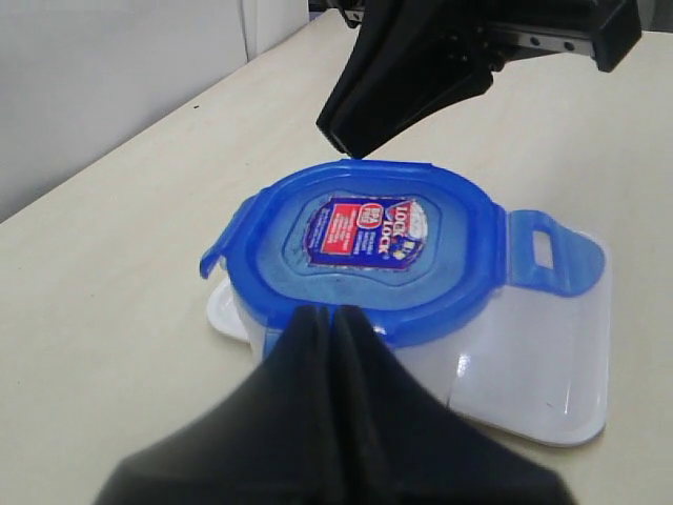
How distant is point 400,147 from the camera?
54.6 cm

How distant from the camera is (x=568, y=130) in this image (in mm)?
545

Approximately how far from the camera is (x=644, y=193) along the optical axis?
452 mm

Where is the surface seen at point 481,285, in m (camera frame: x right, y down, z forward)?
(0.040, 0.016, 0.143)

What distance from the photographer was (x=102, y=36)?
55.4 centimetres

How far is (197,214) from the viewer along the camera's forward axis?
0.478 metres

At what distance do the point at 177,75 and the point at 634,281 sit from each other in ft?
1.826

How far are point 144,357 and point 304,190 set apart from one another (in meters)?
0.221

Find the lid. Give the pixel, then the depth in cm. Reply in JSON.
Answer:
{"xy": [369, 247], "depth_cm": 16.1}

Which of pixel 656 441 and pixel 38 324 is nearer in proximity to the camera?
pixel 656 441

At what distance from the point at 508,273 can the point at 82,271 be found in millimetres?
379

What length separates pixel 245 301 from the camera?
149 mm

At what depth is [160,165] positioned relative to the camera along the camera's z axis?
0.555 meters

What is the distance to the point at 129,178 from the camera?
538mm

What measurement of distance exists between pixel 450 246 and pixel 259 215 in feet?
0.219

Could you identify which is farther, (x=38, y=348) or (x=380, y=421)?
(x=38, y=348)

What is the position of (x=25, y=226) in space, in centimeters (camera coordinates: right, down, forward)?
(-28.6, -0.1, 48.4)

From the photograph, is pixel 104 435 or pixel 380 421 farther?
pixel 104 435
